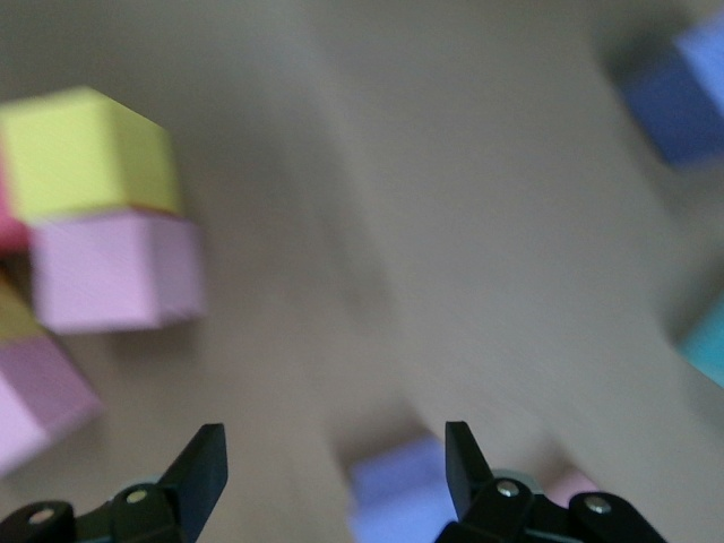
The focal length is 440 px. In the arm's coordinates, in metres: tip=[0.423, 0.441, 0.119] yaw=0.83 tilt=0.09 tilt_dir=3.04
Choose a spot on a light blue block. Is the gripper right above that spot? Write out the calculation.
Light blue block: at (703, 347)
Spot straight below the gripper: (356, 356)
Offset right in the picture ~ 0.209 m
Offset up in the picture ~ 0.008 m
Picture right, in the arm's axes = (cos(yaw), sin(yaw)) = (cos(0.83), sin(0.83)) = (0.675, 0.738)
Picture up, in the arm's axes = (-sin(yaw), cos(yaw)) = (-0.738, 0.675)
Move = offset right * picture right + offset up * picture up = 0.209 * (0.675, 0.738) + 0.008 * (-0.738, 0.675) = (0.135, 0.160) m
New position = tip + move = (0.423, 0.441) + (0.135, 0.160) = (0.558, 0.601) m
Distance to move = sqrt(0.135**2 + 0.160**2) = 0.209 m
Lined up (within 0.02 m)? 0.209 >= 0.02, so no
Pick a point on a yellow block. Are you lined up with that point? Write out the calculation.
Yellow block: at (82, 153)
Spot straight below the gripper: (356, 356)
Offset right in the picture ~ -0.139 m
Offset up in the picture ~ 0.122 m
Picture right, in the arm's axes = (cos(yaw), sin(yaw)) = (cos(0.83), sin(0.83)) = (0.675, 0.738)
Picture up, in the arm's axes = (-sin(yaw), cos(yaw)) = (-0.738, 0.675)
Move = offset right * picture right + offset up * picture up = -0.139 * (0.675, 0.738) + 0.122 * (-0.738, 0.675) = (-0.184, -0.020) m
New position = tip + move = (0.423, 0.441) + (-0.184, -0.020) = (0.239, 0.421) m
Distance to move = sqrt((-0.184)**2 + (-0.020)**2) = 0.185 m
Lined up (within 0.02 m)? 0.185 >= 0.02, so no
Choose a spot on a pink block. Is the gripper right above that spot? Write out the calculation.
Pink block: at (121, 270)
Spot straight below the gripper: (356, 356)
Offset right in the picture ~ -0.119 m
Offset up in the picture ~ 0.061 m
Picture right, in the arm's axes = (cos(yaw), sin(yaw)) = (cos(0.83), sin(0.83)) = (0.675, 0.738)
Picture up, in the arm's axes = (-sin(yaw), cos(yaw)) = (-0.738, 0.675)
Move = offset right * picture right + offset up * picture up = -0.119 * (0.675, 0.738) + 0.061 * (-0.738, 0.675) = (-0.125, -0.047) m
New position = tip + move = (0.423, 0.441) + (-0.125, -0.047) = (0.298, 0.394) m
Distance to move = sqrt((-0.125)**2 + (-0.047)**2) = 0.134 m
Lined up (within 0.02 m)? 0.134 >= 0.02, so no
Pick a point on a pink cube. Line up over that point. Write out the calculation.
Pink cube: at (46, 401)
Spot straight below the gripper: (356, 356)
Offset right in the picture ~ -0.186 m
Offset up in the picture ~ -0.018 m
Picture right, in the arm's axes = (cos(yaw), sin(yaw)) = (cos(0.83), sin(0.83)) = (0.675, 0.738)
Picture up, in the arm's axes = (-sin(yaw), cos(yaw)) = (-0.738, 0.675)
Move = offset right * picture right + offset up * picture up = -0.186 * (0.675, 0.738) + (-0.018) * (-0.738, 0.675) = (-0.112, -0.149) m
New position = tip + move = (0.423, 0.441) + (-0.112, -0.149) = (0.311, 0.292) m
Distance to move = sqrt((-0.112)**2 + (-0.149)**2) = 0.186 m
Lined up already (within 0.02 m)? 0.186 >= 0.02, so no
